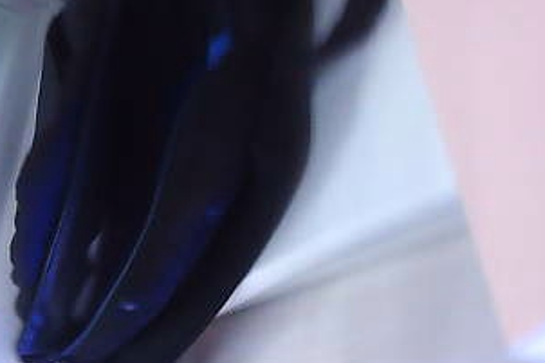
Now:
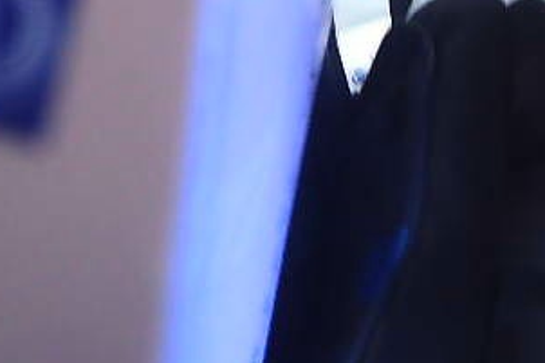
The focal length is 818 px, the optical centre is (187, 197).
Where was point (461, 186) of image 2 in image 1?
out of view
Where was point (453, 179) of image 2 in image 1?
out of view
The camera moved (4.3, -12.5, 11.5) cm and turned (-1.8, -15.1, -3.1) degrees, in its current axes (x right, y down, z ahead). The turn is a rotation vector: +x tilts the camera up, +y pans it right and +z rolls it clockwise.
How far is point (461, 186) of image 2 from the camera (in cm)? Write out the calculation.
Same point in image 1: out of view, so can't triangulate
Depth by eye ≈ 33.2 cm
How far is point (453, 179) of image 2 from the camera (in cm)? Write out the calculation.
Same point in image 1: out of view, so can't triangulate
Depth by eye ≈ 33.5 cm
